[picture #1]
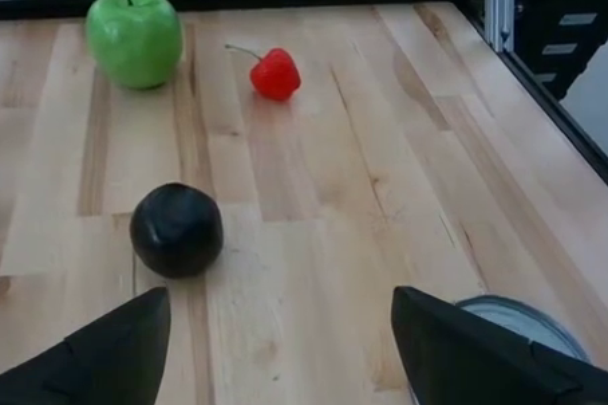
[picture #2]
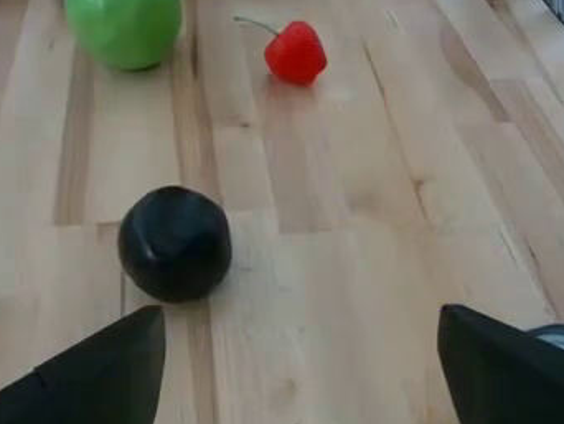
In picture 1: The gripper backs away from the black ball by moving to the right.
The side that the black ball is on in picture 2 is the left.
